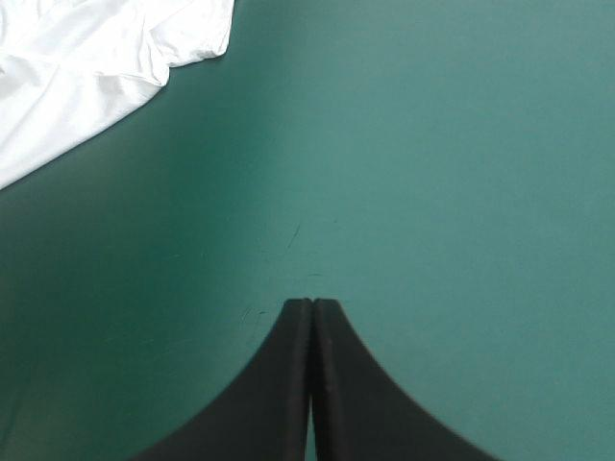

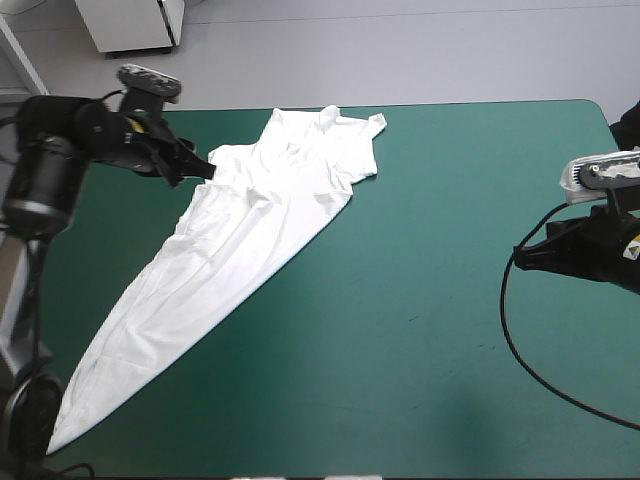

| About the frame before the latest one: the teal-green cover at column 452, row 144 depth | 48 centimetres. |
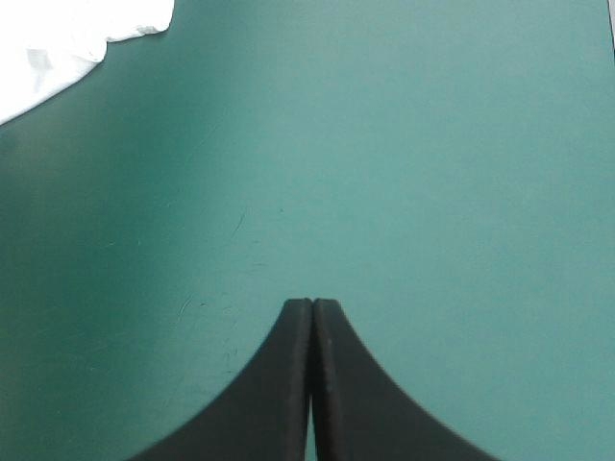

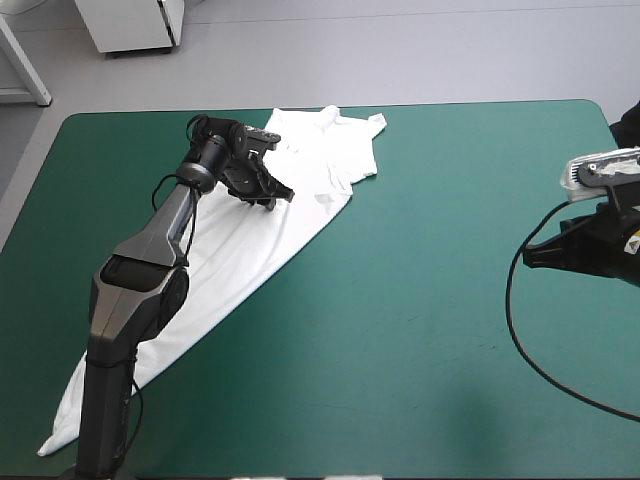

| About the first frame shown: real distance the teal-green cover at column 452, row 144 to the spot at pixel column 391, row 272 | 15 centimetres. |
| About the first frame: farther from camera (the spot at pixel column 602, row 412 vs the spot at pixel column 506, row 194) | The spot at pixel column 506, row 194. |
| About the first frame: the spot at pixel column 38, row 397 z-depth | 38 centimetres. |
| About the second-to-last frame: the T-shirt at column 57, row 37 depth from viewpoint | 49 centimetres. |
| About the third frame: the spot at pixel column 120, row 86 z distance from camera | 48 centimetres. |
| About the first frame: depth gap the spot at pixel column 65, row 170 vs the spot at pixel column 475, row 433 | 11 centimetres. |
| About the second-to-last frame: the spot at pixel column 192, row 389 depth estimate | 37 centimetres. |
